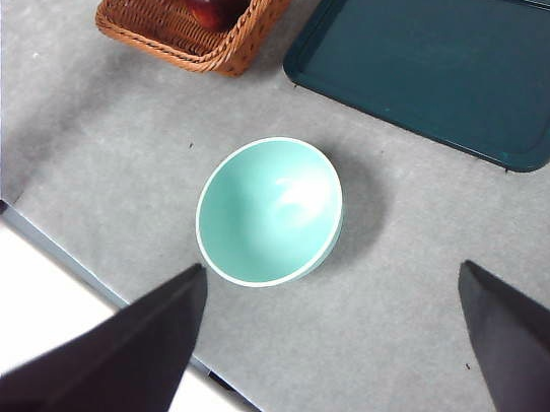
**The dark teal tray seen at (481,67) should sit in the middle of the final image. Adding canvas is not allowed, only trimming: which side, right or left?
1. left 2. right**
1

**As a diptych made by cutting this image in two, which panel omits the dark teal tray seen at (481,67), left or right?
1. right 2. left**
2

